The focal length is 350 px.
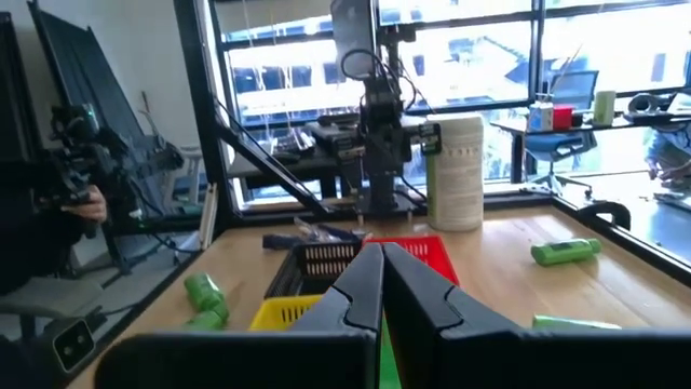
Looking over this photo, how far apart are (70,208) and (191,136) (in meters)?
3.13

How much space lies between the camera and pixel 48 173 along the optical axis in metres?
0.61

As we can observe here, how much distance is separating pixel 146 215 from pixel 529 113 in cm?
234.3

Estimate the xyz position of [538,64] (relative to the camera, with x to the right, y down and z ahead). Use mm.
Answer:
(1762, -1237, 3301)

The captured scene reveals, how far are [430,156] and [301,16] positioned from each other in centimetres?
327.5

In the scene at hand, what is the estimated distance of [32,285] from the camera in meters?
0.75

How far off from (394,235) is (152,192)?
64.4 centimetres

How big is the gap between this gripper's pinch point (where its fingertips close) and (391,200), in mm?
663

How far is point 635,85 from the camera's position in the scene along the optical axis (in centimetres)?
319.8

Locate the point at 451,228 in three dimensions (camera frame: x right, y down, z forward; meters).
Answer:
(0.189, 0.065, 0.666)

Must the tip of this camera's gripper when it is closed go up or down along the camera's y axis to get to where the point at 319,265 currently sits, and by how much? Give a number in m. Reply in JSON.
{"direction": "down", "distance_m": 0.091}

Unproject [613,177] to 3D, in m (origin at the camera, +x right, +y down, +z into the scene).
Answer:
(2.561, -0.163, 3.400)

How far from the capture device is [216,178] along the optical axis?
76.2 cm

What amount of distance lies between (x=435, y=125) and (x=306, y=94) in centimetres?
317.6

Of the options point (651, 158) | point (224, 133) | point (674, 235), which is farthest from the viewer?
point (651, 158)

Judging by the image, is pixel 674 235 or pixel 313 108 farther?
pixel 313 108

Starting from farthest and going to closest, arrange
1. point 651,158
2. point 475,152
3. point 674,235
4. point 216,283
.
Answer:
point 651,158 → point 674,235 → point 475,152 → point 216,283

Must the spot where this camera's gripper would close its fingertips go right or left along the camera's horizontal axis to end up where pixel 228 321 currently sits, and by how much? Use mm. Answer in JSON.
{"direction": "left", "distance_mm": 173}

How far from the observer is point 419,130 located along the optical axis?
0.60 metres

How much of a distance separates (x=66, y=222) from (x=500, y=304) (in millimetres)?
769

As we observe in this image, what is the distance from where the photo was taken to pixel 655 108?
7.684 ft

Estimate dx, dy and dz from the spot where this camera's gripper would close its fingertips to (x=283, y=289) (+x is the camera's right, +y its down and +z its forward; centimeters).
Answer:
(-10.1, 10.4, 34.5)

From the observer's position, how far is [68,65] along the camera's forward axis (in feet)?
7.48

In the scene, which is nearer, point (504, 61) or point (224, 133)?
point (224, 133)

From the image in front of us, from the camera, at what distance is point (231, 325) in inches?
17.45

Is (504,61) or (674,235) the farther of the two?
(504,61)

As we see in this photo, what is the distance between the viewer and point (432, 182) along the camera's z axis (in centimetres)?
67.0
